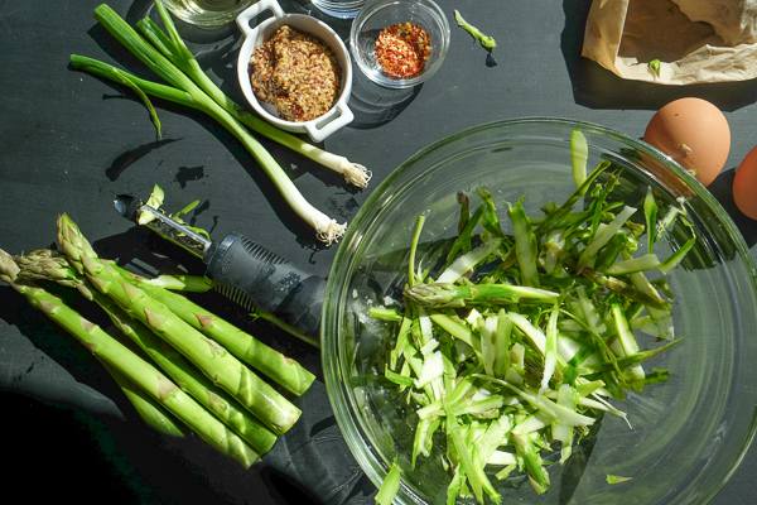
[INFO] the brown egg near x=692, y=136 depth (from camera): 38.7 centimetres
[INFO] the vegetable peeler camera range: 40.1 centimetres
[INFO] depth to the asparagus spear near x=153, y=349: 41.4 centimetres
[INFO] the surface at x=409, y=342–the surface at x=138, y=83 distance: 22.6 centimetres
[INFO] the surface at x=409, y=342 depth (from camera): 36.9 centimetres
